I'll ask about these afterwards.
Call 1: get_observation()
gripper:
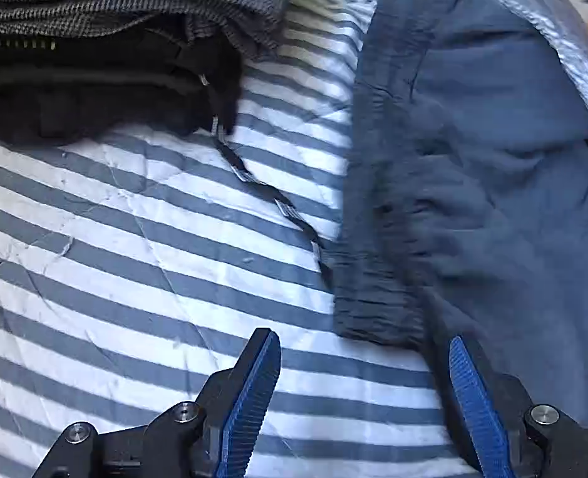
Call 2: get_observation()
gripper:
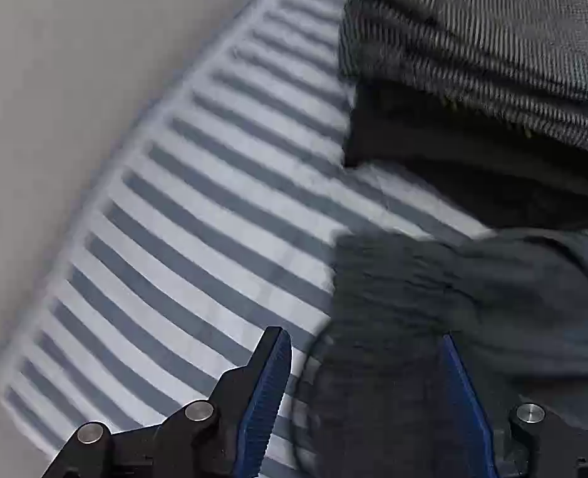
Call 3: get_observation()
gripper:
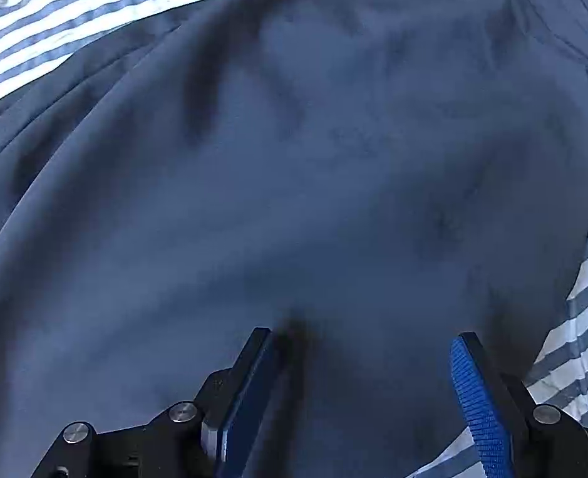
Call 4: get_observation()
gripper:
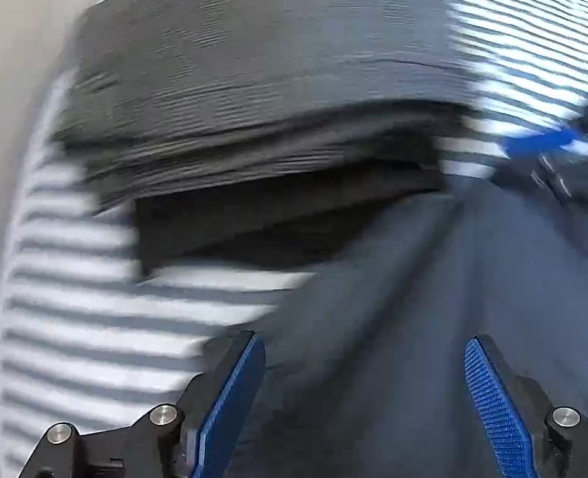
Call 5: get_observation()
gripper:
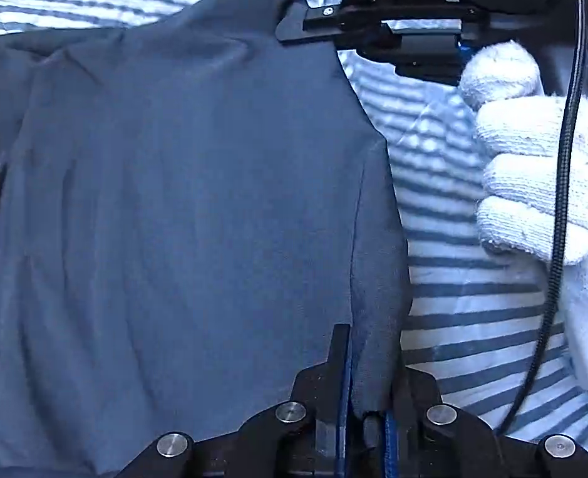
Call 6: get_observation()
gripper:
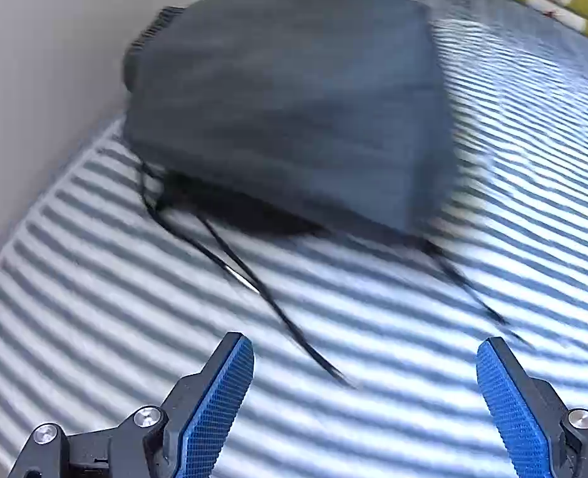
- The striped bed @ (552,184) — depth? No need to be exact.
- 39 centimeters
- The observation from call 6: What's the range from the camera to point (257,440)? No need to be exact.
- 22 centimeters
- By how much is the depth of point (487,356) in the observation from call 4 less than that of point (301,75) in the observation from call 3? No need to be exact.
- 8 centimeters
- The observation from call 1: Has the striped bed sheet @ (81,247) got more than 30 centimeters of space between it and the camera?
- no
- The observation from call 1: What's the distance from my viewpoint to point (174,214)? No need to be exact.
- 20 centimeters
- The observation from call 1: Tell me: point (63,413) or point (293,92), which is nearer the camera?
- point (63,413)
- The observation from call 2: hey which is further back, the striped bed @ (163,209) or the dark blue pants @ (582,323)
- the striped bed
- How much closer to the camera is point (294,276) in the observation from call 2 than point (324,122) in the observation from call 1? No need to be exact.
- 4 centimeters
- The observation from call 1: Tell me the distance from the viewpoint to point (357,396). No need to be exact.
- 20 centimeters
